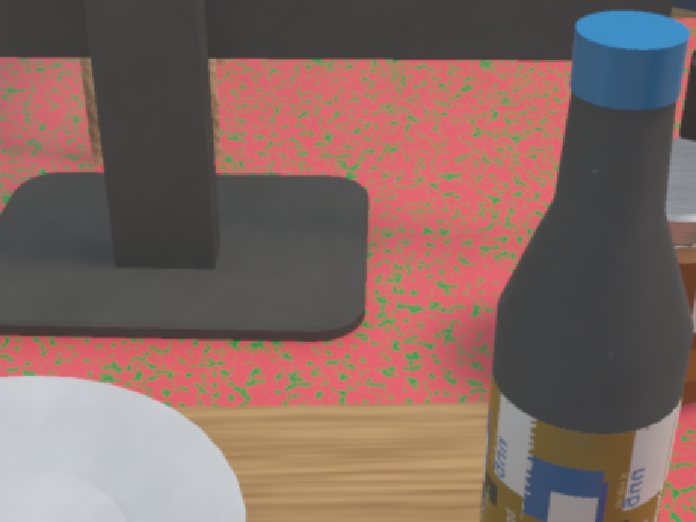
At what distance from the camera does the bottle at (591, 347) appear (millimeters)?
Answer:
around 338 mm
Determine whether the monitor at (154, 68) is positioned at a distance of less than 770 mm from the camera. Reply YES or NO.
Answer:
YES
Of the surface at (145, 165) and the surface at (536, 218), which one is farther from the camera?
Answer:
the surface at (536, 218)
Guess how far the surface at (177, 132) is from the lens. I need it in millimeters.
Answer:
around 588 mm
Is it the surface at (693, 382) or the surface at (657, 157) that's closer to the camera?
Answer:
the surface at (657, 157)
